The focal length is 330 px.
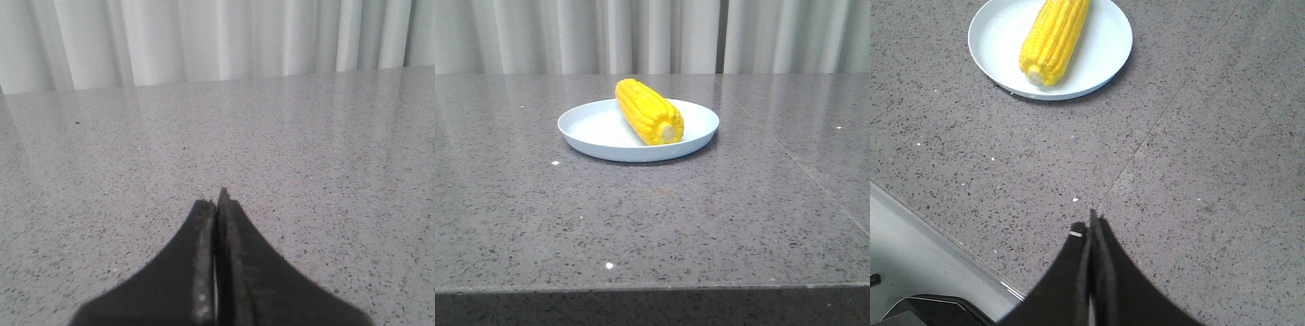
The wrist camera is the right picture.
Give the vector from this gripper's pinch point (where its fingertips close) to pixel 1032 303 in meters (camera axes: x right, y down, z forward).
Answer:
(-0.014, -0.002, -0.047)

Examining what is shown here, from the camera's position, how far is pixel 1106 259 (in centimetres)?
8.6

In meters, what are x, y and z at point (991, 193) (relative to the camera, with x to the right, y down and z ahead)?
(-0.085, 0.034, 0.302)

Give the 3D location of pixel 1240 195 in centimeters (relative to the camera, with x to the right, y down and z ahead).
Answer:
(14.4, 3.8, 31.2)

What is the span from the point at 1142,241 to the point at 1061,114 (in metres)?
0.15

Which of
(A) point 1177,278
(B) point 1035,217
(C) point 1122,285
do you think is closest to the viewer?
(C) point 1122,285

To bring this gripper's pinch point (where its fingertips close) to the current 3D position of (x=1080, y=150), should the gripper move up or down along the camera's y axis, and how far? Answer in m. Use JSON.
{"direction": "up", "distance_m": 0.037}

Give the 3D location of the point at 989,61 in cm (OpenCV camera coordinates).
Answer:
(-10.8, -10.5, 37.7)

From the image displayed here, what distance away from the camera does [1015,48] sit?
1.288 ft

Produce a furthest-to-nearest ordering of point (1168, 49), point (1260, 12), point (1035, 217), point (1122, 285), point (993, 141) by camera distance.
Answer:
point (1260, 12) → point (1168, 49) → point (993, 141) → point (1035, 217) → point (1122, 285)

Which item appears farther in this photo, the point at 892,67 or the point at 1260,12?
the point at 1260,12

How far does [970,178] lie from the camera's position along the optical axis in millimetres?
308

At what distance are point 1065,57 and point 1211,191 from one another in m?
0.20

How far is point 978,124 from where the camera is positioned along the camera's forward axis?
13.33 inches

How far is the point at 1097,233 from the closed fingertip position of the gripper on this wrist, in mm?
17

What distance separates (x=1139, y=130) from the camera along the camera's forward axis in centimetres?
34.4

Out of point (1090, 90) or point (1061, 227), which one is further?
point (1090, 90)

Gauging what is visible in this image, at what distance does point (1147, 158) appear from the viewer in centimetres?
32.8

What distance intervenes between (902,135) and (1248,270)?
33.5cm

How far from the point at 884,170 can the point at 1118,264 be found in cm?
29.4

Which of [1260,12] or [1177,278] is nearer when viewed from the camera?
[1177,278]

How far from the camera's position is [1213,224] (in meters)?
0.30

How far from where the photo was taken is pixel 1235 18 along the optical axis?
0.44 m

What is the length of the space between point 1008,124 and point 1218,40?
0.28m

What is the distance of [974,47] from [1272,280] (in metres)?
0.37

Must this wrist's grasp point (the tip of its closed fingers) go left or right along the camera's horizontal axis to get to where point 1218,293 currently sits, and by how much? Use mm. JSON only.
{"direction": "right", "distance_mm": 103}

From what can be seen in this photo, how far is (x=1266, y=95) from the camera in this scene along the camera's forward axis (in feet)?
1.23
